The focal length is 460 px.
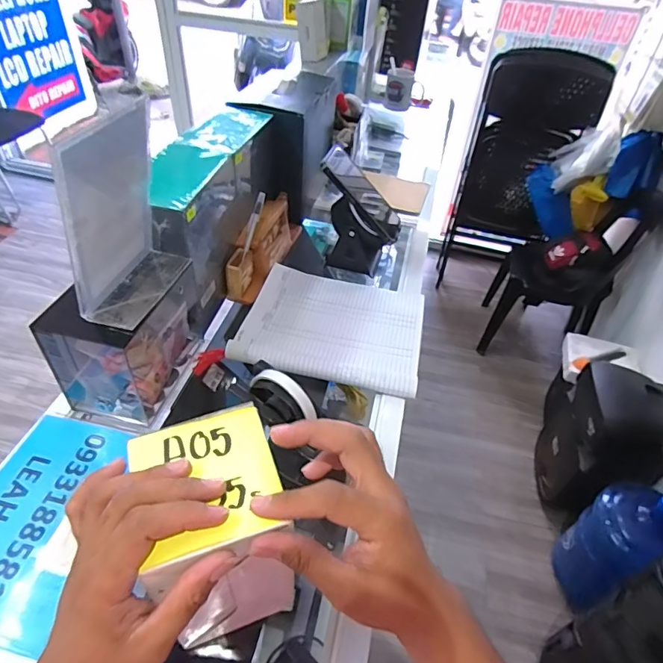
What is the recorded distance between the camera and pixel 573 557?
1336 mm

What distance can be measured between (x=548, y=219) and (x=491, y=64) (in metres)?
0.66

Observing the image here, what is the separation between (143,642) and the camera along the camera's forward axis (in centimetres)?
25.8

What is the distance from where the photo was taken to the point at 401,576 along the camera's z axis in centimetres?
28.6

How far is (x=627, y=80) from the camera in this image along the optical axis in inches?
83.69

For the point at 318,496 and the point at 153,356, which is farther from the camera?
the point at 153,356

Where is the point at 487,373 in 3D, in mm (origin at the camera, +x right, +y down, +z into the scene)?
(669, 180, 1965)

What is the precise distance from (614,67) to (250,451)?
217.9 centimetres

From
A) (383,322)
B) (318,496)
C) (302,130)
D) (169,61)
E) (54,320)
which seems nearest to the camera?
(318,496)

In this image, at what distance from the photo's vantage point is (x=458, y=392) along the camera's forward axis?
1.90 m

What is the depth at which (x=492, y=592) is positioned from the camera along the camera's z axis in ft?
4.51

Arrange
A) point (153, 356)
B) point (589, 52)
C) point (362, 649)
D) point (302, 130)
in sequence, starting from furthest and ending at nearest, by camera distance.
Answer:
point (589, 52), point (302, 130), point (153, 356), point (362, 649)

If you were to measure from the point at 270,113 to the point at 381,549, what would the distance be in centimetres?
65.2

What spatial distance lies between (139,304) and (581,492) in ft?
4.59

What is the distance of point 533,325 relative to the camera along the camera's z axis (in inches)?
87.74

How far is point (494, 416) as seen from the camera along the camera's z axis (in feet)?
6.02

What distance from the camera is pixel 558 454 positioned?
5.012 feet

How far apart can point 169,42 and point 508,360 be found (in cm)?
214.7

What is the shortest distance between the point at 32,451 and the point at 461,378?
1.69 metres

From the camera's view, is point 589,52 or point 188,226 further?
point 589,52

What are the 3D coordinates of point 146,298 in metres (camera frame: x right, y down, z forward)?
(-0.194, -0.035, 0.481)

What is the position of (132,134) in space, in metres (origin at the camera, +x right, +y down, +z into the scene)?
(-0.180, -0.179, 0.416)
